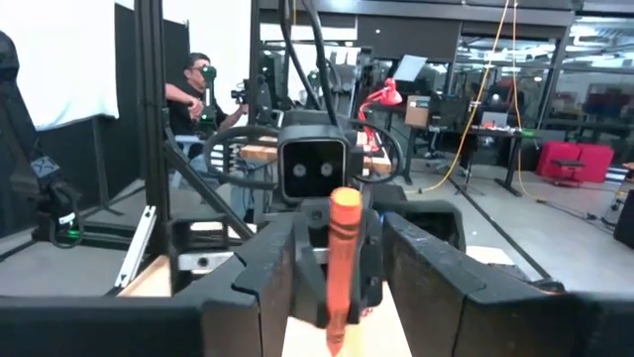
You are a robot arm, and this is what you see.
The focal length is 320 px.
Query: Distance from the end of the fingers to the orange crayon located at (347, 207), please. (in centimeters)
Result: 1.3 centimeters.
